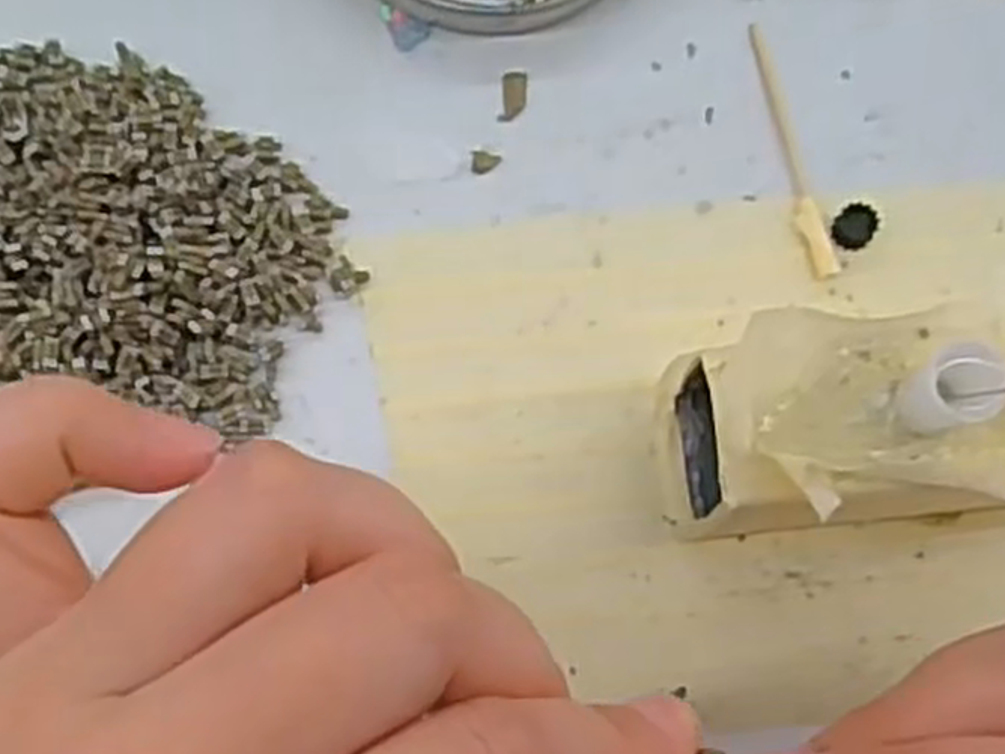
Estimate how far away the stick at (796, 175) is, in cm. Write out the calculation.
Endpoints: (748, 30), (832, 284)
Actual span ~ 5.7 cm
Span in the image = sqrt((832 - 748)**2 + (284 - 30)**2) = 268 px
Focal length ~ 1190 px
Depth = focal length * actual span / span in the image = 1190 * 5.7 / 268 = 25.3 cm
